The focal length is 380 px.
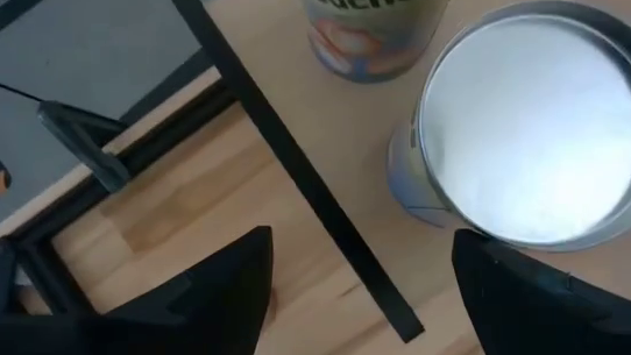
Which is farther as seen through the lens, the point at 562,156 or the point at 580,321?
the point at 562,156

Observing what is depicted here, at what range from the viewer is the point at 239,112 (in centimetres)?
35.7

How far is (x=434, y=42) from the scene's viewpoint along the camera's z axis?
19.6 cm

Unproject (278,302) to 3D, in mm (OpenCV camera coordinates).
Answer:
(-33, 113, 343)

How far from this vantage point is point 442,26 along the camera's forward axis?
0.643 feet

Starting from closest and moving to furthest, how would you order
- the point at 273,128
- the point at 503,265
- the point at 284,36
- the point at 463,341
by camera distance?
the point at 503,265
the point at 273,128
the point at 284,36
the point at 463,341

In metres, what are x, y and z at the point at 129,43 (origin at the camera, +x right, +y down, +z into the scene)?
(-0.606, -0.438, 1.266)

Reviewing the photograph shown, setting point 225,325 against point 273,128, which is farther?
point 273,128

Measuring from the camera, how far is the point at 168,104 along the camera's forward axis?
1.157ft

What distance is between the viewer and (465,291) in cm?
9.6

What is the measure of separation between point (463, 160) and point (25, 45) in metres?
1.625

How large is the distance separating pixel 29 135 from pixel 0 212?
27.0 centimetres

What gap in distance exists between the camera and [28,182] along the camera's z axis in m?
1.289

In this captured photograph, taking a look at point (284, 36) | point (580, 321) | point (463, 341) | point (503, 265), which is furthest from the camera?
point (463, 341)

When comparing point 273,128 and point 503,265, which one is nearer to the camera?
point 503,265

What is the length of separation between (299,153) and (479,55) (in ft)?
0.286

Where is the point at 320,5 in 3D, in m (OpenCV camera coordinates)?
(0.002, -0.062, 0.136)

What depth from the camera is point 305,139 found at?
0.656 feet

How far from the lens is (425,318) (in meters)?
0.330

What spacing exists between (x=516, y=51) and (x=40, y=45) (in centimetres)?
159.0

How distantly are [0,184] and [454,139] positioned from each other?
161.4 centimetres

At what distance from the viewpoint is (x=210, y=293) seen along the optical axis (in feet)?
0.220

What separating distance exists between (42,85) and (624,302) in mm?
1585
